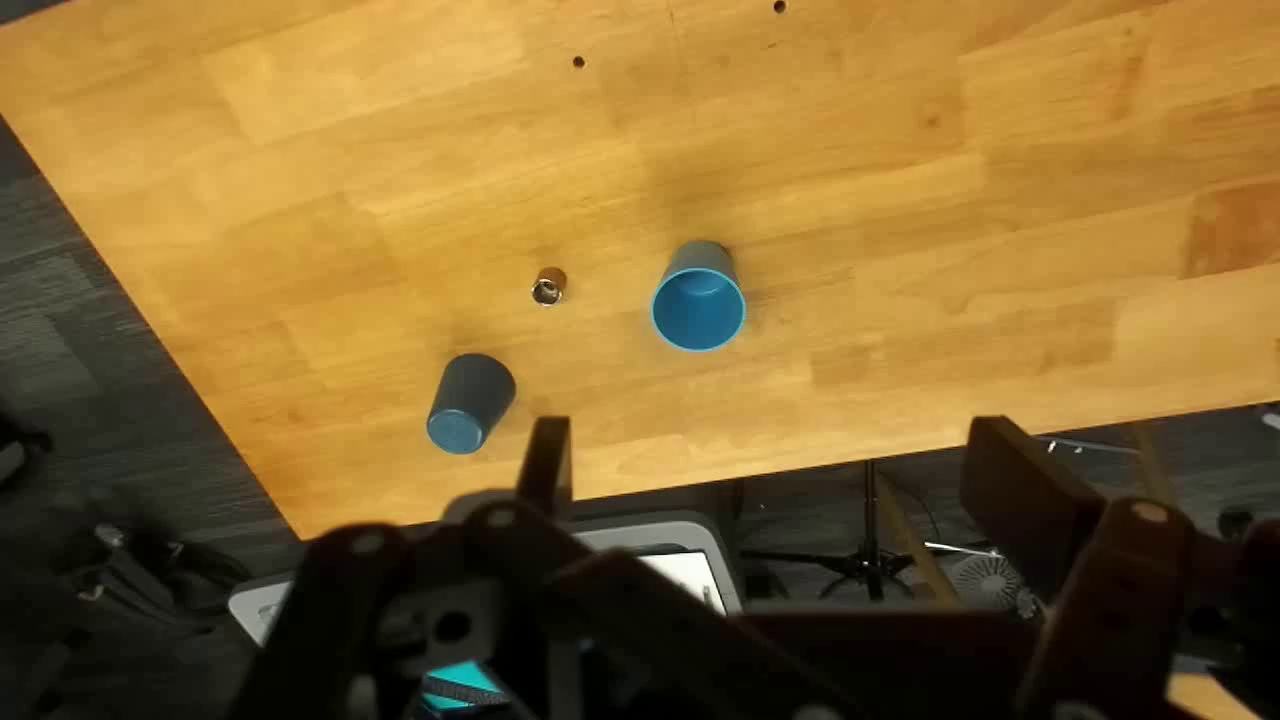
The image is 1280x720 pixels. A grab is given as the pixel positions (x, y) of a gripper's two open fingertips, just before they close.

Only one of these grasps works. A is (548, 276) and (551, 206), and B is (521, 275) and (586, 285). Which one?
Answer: B

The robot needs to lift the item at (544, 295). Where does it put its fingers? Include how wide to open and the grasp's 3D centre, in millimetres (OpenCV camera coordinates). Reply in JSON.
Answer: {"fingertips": [[549, 311], [557, 247]], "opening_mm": 65, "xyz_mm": [-79, -74, 651]}

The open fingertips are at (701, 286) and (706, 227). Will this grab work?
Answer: Yes

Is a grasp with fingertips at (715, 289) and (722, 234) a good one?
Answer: Yes

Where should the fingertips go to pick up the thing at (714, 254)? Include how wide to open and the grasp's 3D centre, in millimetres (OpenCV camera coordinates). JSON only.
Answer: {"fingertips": [[664, 261], [748, 264]], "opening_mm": 69, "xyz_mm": [52, -83, 605]}

